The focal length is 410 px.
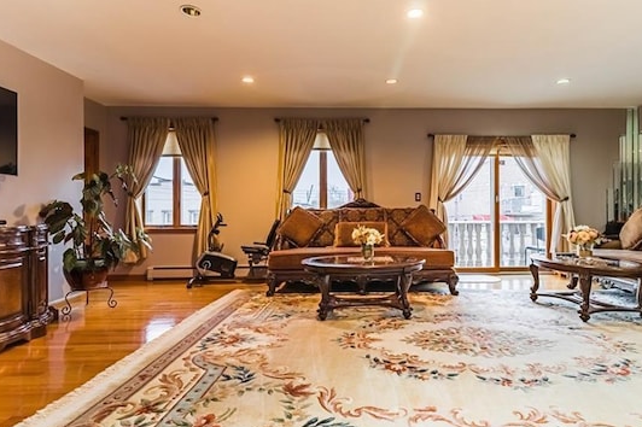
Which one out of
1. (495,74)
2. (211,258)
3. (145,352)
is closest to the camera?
(145,352)

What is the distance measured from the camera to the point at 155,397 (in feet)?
7.13

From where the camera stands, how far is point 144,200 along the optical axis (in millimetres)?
6494

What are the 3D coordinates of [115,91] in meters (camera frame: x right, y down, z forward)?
(-2.72, -1.62, 5.64)

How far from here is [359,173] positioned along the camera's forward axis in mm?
6387

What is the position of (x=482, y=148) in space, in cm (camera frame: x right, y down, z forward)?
(257, -102, 651)

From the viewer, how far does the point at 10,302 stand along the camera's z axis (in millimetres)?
3225

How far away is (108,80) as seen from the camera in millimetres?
5158

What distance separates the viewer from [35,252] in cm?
356

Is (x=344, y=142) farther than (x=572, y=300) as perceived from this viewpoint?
Yes

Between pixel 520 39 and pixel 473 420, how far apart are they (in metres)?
3.45

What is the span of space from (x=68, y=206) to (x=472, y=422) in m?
4.31

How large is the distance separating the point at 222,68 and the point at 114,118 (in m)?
2.72

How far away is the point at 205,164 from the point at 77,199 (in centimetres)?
182

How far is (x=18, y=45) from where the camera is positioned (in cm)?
410

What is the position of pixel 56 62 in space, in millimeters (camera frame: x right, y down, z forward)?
(-2814, -1607, 4565)

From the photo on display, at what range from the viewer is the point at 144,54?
429cm

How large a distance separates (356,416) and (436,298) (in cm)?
284

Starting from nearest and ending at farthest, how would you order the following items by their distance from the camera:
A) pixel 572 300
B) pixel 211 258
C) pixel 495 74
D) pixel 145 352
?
pixel 145 352 < pixel 572 300 < pixel 495 74 < pixel 211 258

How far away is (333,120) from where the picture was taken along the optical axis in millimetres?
6389

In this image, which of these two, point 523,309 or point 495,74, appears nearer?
point 523,309

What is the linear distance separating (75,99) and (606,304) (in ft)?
20.4

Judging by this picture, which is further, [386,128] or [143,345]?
[386,128]
